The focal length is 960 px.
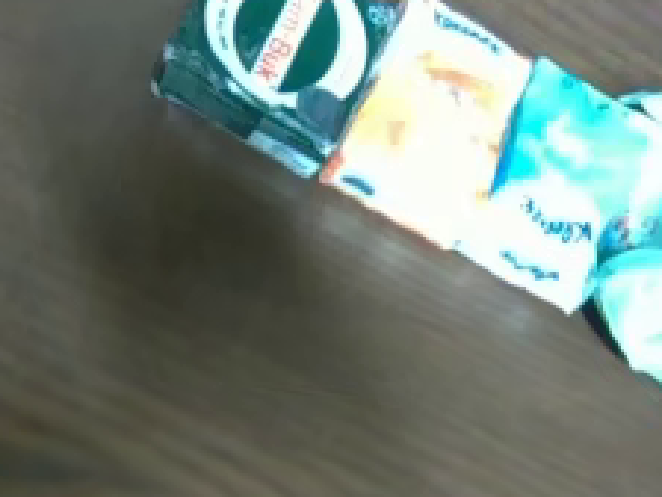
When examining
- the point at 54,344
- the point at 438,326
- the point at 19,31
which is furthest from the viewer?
the point at 438,326

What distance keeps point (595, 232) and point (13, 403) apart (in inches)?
7.74

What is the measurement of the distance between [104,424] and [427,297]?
119mm

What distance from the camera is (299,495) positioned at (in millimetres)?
291

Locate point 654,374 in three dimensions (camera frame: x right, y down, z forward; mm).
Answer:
(111, 44, 344)

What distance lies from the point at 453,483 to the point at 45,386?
0.135 metres

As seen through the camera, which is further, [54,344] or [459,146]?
[459,146]

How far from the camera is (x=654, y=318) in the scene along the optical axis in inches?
13.20

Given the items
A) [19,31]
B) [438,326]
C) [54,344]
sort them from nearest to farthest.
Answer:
1. [54,344]
2. [19,31]
3. [438,326]

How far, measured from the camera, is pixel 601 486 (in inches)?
13.17

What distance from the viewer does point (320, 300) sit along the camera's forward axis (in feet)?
1.036

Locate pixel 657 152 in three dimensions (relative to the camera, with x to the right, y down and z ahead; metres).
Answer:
(0.109, -0.031, 0.345)

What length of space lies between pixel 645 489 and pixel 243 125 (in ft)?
0.614

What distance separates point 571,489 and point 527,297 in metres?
0.068

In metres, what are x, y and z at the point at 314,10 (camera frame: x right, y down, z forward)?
(-0.007, -0.076, 0.320)

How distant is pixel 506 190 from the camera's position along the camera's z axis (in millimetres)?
323

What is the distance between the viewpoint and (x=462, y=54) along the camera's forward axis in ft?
1.089

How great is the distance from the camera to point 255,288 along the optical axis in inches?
12.12

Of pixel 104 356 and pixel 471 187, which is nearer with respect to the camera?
pixel 104 356

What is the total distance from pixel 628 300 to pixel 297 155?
4.77 inches

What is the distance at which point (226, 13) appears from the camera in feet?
1.012

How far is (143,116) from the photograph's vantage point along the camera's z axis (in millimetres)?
312
